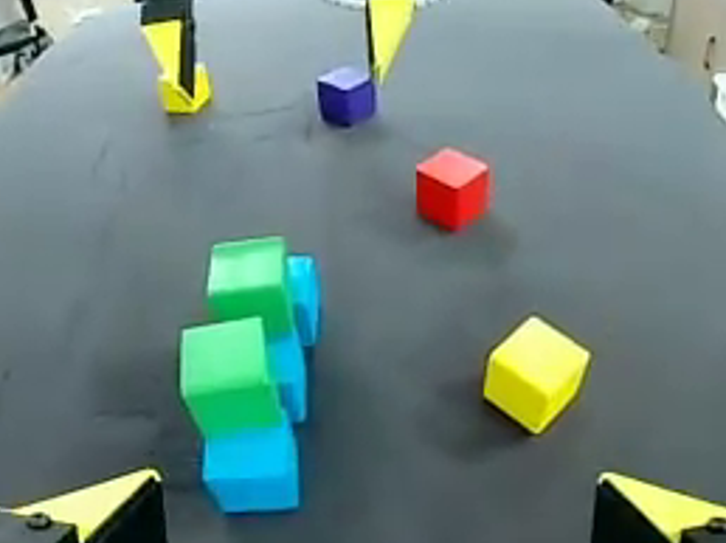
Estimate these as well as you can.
Input: Please work out how wide the red cube located at (451,181) is. (Unit: inches)
Output: About 1.6 inches, judging by the image.
Input: Next: the red cube located at (451,181) or the green cube located at (226,372), which is closer to the camera?
Output: That's the green cube.
Input: Would you say the yellow cube located at (533,367) or the purple cube located at (344,91) is farther from the camera?
Output: The purple cube lies farther out.
